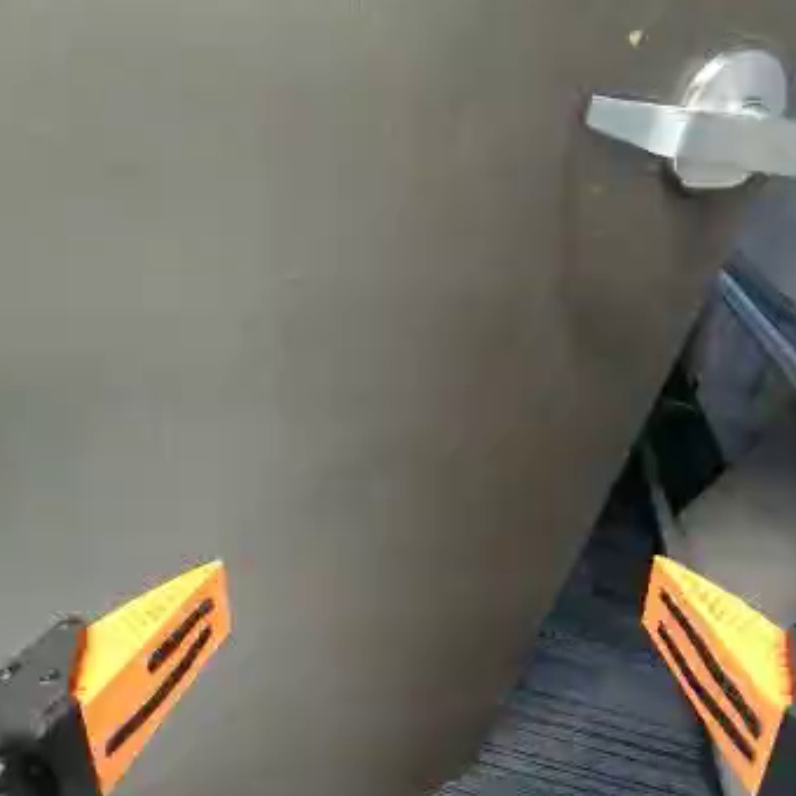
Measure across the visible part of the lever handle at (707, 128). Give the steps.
Physical size ≈ 8.1 cm
Edge pixels: (699, 65), (716, 188)
Size in the image = √((716 − 699)² + (188 − 65)²) = 124 px
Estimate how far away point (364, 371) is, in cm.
37.4
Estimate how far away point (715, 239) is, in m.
0.43
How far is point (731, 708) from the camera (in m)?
0.13
